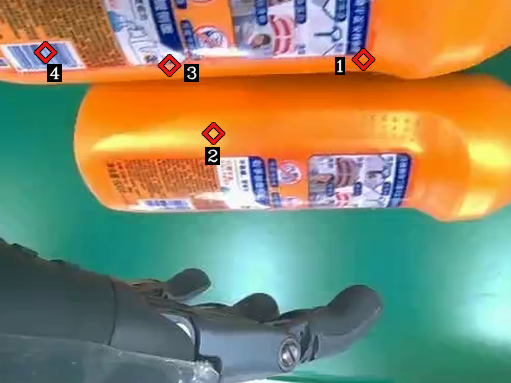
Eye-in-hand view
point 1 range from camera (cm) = 18.4
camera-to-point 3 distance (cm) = 19.2
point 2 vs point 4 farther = point 2
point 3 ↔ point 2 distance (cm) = 4.5
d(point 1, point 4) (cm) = 13.2
